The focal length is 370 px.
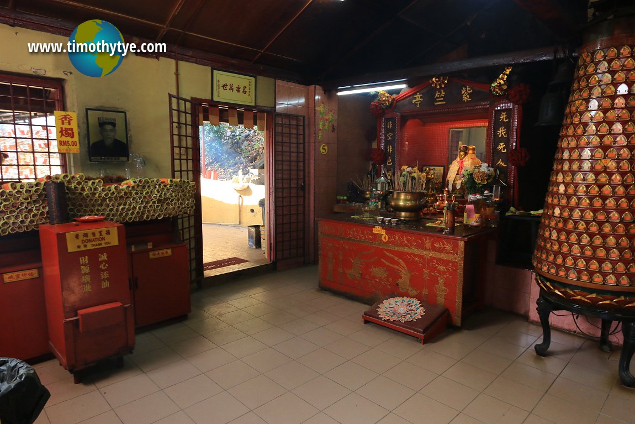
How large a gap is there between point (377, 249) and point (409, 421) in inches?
84.5

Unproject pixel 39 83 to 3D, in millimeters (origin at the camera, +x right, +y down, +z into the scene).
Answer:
(-2783, -1288, 3727)

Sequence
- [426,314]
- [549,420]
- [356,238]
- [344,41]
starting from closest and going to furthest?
[549,420] < [426,314] < [356,238] < [344,41]

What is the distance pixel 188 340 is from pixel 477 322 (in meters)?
3.00

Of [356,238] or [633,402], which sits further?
[356,238]

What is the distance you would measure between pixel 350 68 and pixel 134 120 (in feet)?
11.1

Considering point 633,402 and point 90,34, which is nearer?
point 633,402

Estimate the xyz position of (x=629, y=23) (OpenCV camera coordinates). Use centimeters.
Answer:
(222, -134, 265)

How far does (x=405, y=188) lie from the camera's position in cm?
561

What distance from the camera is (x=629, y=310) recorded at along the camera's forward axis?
2762 millimetres

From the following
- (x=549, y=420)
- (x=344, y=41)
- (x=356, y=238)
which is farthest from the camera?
(x=344, y=41)

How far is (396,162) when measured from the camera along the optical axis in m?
6.23

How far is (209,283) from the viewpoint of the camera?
529 centimetres

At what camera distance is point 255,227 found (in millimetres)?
7488

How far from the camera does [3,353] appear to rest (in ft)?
9.83

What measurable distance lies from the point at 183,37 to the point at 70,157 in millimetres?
1923

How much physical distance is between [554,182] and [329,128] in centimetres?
398

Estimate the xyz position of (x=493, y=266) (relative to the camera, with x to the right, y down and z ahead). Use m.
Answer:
(2.05, 0.63, 4.32)

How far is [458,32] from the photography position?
584 centimetres

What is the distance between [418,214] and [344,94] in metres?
3.29

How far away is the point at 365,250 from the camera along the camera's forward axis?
4.50 metres

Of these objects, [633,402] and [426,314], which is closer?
[633,402]

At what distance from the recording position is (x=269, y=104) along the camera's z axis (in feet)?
18.9
